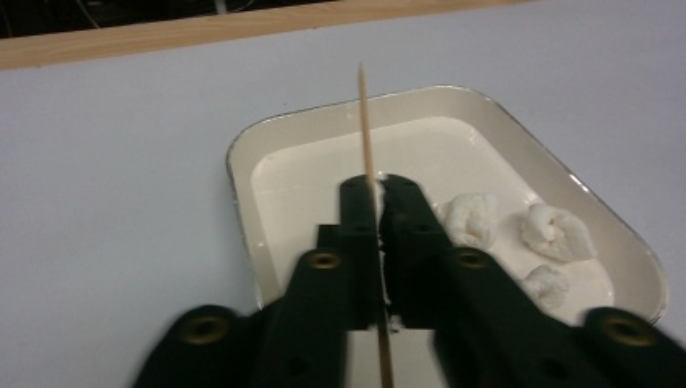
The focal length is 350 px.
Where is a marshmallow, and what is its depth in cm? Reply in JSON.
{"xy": [555, 235], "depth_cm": 15.4}
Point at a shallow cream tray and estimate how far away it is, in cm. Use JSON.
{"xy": [448, 139], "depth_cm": 20.3}
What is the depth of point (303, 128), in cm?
19.1
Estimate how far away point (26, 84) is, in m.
0.23
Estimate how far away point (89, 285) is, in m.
0.14
